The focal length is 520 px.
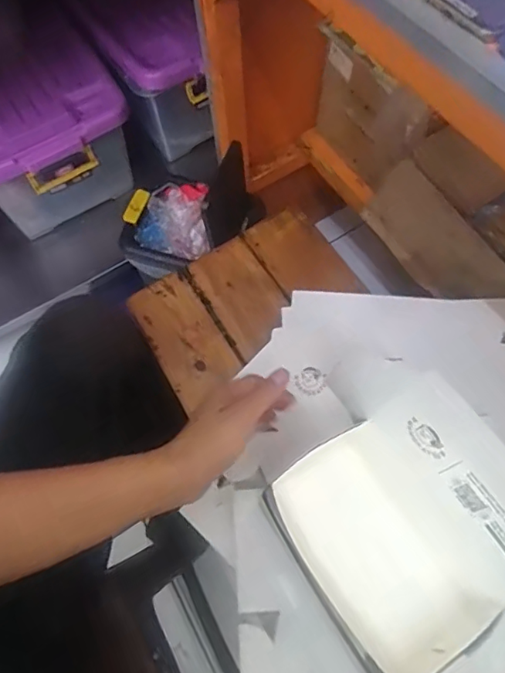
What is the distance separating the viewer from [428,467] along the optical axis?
22.00 inches

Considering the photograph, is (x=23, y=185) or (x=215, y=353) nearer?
(x=215, y=353)

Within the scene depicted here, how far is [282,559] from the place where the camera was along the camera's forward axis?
1.814 feet

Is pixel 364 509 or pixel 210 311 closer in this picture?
pixel 364 509

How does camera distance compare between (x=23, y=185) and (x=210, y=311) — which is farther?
(x=23, y=185)

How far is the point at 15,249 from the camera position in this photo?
45.74 inches

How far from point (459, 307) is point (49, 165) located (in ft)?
2.597

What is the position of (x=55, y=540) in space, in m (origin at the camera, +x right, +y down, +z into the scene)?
(-0.150, 0.151, 0.409)

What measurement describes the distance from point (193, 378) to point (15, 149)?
2.049 ft

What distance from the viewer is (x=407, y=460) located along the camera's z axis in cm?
56.4

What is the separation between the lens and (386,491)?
0.567m

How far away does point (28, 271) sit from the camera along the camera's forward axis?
1.230 meters

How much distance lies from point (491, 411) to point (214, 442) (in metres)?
0.329

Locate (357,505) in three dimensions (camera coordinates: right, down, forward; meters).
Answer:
(0.108, 0.171, 0.571)

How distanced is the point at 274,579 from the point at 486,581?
0.197m

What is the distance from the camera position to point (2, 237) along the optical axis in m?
1.109

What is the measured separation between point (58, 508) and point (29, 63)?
39.21 inches

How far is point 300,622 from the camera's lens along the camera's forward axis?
0.529 metres

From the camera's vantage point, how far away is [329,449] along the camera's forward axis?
58.2cm

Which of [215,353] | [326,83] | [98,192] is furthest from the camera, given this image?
[98,192]

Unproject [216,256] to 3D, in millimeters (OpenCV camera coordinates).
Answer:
(-53, -117, 727)

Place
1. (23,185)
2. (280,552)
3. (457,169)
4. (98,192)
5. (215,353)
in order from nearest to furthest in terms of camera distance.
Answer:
(280,552) → (215,353) → (457,169) → (23,185) → (98,192)

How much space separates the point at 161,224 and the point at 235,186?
0.174 meters
